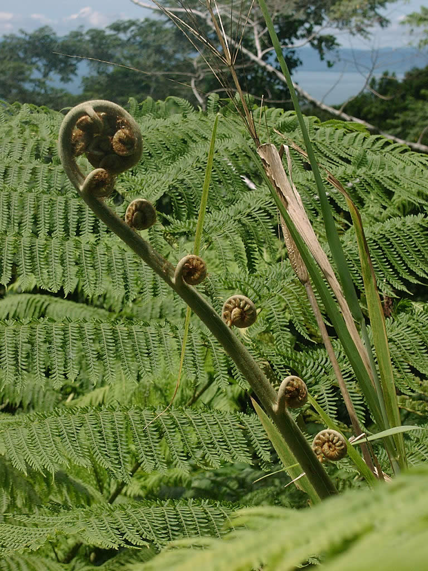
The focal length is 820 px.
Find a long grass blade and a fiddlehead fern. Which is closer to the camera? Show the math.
Long grass blade: pixel (376, 327), depth: about 84.7 cm
Fiddlehead fern: pixel (166, 269), depth: about 75.3 cm
Depths: 75.3 < 84.7
Closer to the camera: fiddlehead fern
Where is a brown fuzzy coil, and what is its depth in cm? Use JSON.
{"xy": [107, 141], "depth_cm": 79.6}
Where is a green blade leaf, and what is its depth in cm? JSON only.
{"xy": [285, 454], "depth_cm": 87.6}
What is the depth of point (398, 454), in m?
0.825
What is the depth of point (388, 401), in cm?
84.1
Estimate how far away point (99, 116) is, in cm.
78.5
